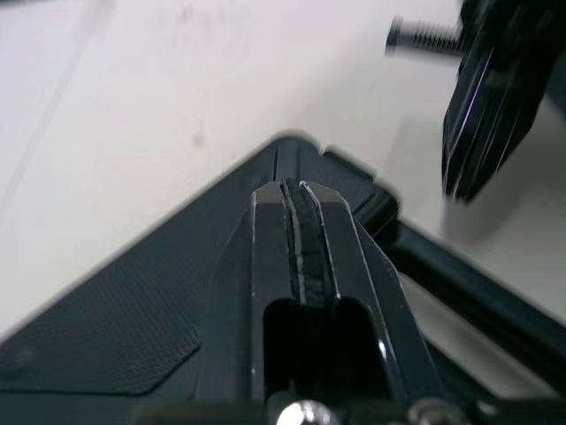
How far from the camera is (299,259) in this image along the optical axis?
6.2 cm

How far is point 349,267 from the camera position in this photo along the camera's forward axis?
61mm

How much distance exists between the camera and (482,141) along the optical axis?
14.5cm

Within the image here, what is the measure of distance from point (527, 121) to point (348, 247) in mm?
129

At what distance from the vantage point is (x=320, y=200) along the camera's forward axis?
0.074 m

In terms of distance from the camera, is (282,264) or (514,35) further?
(514,35)

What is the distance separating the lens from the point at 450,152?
0.483ft

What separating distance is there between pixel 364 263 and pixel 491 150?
0.376ft

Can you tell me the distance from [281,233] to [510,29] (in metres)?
0.139

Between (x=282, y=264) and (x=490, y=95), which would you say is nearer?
(x=282, y=264)

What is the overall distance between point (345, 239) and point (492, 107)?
12.0cm

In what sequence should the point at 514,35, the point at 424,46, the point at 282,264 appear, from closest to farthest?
the point at 282,264, the point at 514,35, the point at 424,46

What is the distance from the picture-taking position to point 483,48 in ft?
0.471

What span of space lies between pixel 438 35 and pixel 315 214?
0.159 metres

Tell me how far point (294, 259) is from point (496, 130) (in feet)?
0.417

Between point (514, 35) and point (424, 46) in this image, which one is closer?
point (514, 35)

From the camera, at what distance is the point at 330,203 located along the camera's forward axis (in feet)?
0.240

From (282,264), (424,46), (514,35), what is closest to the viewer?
(282,264)

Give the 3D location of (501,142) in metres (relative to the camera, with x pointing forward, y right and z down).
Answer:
(0.144, 0.091, -0.029)

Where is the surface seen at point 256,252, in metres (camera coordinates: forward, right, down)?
(0.062, -0.005, 0.007)

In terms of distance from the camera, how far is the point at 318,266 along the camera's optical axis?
0.062 meters

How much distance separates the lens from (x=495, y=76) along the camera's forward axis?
14.3cm

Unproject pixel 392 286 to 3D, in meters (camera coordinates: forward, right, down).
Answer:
(0.062, 0.019, 0.013)
